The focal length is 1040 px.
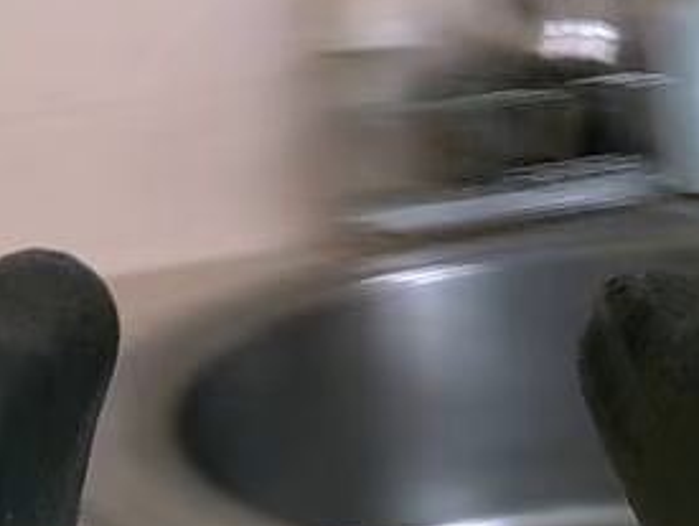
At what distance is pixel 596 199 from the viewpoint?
634mm

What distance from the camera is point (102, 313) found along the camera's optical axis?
0.10 metres

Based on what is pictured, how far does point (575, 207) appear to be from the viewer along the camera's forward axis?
0.63 m

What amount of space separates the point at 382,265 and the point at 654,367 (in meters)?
0.51

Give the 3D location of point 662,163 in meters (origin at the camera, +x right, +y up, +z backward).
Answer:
(0.188, 0.061, -0.650)

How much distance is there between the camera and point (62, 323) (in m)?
0.09

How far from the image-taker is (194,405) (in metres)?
0.44

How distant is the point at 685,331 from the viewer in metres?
0.09

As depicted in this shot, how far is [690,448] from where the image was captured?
0.09 metres

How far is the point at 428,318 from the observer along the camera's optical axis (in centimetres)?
58.1

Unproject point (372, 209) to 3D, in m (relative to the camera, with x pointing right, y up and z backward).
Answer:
(0.013, 0.032, -0.635)

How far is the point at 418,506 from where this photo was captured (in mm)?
559

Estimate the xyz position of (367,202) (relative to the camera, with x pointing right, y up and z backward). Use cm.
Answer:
(1.1, 3.8, -64.7)

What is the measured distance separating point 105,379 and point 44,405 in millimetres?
26

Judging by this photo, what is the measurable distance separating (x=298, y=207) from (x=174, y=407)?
27.8 cm
